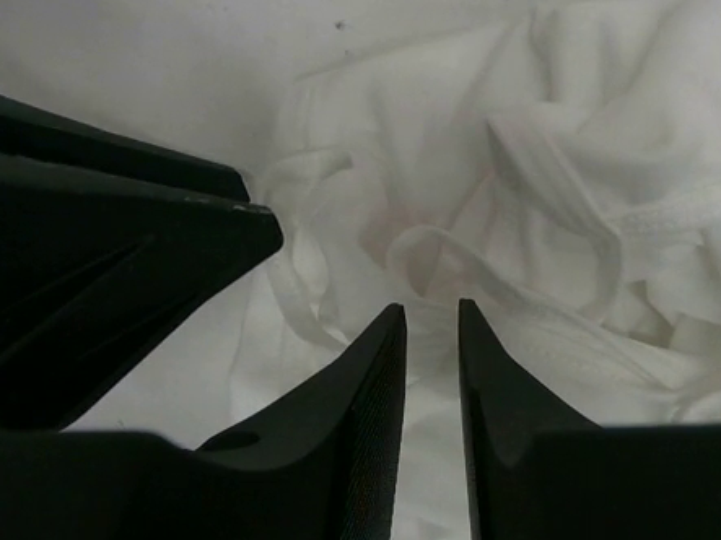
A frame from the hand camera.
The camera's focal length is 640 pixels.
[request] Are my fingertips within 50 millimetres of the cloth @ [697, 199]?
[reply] no
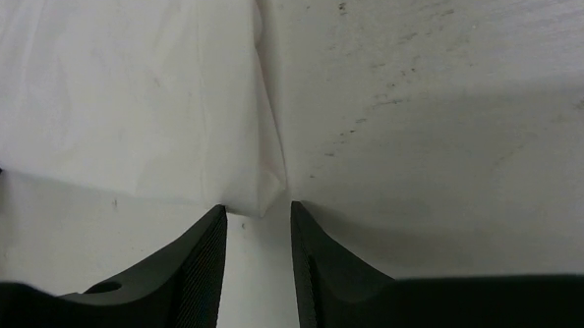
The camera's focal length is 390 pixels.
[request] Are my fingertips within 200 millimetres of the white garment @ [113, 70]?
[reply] yes
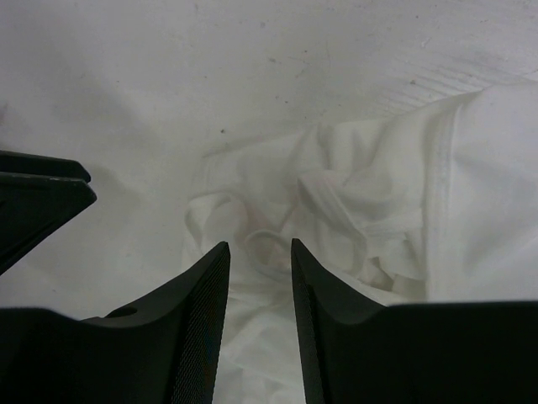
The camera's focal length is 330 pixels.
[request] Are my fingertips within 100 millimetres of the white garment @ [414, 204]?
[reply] yes
